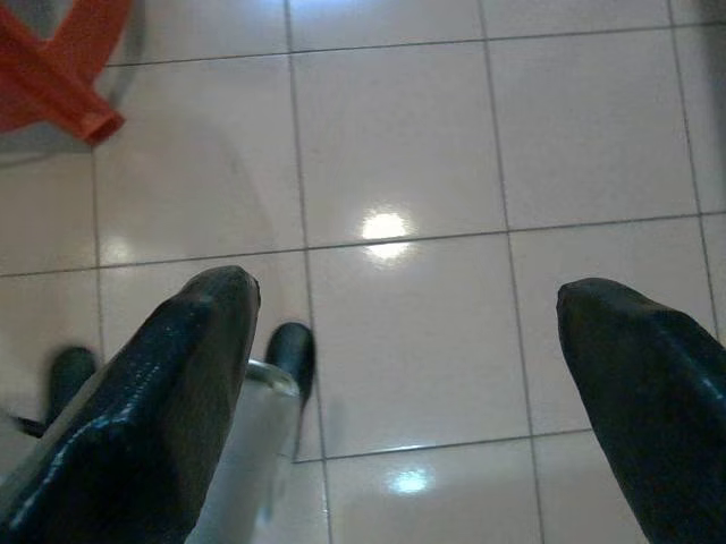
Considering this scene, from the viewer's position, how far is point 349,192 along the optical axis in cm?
65.7

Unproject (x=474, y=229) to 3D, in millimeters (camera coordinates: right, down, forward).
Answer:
(159, -51, 664)

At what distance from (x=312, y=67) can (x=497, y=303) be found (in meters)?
0.433

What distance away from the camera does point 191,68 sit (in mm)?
653

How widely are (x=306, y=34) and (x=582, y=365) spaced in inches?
27.34

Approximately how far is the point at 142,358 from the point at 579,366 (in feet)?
0.260

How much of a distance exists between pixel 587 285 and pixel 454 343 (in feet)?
1.871

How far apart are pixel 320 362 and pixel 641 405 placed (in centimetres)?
58.6

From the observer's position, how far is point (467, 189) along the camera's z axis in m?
0.667

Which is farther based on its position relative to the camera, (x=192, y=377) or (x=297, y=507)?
(x=297, y=507)

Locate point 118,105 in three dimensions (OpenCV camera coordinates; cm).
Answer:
(-34.0, -21.9, 63.2)

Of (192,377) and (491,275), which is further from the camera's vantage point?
(491,275)

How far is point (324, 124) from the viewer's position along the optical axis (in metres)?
0.663

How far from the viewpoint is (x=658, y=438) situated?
68 mm

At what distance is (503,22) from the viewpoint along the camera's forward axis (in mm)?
691

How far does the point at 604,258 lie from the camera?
2.201ft

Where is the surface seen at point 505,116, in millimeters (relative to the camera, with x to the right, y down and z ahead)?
(208, -220, 679)

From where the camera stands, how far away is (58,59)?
21.55 inches

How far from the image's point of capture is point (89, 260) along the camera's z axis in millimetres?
628

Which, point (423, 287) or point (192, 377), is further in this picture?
point (423, 287)

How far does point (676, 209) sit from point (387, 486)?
0.584 metres
